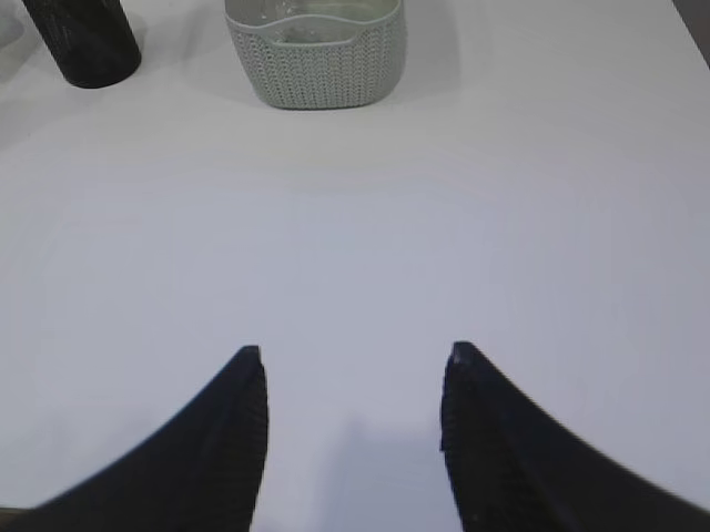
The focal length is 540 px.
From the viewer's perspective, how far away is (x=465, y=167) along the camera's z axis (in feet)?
1.503

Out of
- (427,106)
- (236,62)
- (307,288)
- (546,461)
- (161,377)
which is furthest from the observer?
(236,62)

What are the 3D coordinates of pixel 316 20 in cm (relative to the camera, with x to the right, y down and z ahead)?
(-3.2, -17.4, 42.4)

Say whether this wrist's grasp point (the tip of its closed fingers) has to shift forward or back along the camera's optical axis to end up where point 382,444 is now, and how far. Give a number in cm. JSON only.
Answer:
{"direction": "forward", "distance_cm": 20.3}

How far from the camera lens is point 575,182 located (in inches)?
17.41

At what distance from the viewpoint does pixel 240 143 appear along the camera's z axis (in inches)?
19.21

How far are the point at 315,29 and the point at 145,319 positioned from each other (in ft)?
0.838

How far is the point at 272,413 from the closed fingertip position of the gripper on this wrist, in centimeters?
23.7

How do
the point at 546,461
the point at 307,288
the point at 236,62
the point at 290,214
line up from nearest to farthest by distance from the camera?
the point at 546,461, the point at 307,288, the point at 290,214, the point at 236,62

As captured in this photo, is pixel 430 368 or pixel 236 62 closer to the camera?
pixel 430 368

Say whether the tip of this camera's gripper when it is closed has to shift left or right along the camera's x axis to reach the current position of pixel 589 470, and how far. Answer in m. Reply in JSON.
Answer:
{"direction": "right", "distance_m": 0.032}

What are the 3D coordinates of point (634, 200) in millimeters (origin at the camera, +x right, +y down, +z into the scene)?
(216, -36, 428)

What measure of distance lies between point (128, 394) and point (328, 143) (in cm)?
25.8

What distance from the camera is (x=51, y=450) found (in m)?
0.331

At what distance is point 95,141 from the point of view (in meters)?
0.497

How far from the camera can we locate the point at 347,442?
32.6 cm

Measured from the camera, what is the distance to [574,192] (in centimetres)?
43.6

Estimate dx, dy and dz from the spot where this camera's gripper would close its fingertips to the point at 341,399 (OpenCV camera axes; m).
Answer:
(-0.009, 0.071, 0.221)

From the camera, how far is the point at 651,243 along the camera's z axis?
403 mm

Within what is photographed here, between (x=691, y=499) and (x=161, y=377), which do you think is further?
(x=161, y=377)

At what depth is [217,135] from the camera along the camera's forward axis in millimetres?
495

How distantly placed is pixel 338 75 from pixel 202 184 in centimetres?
14.9

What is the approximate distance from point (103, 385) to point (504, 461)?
0.337 meters

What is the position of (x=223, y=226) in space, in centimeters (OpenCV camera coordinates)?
(-10.6, -1.5, 43.1)

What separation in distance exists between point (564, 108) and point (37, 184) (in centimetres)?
46.7

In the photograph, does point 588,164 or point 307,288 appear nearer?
point 307,288

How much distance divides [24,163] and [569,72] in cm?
50.8
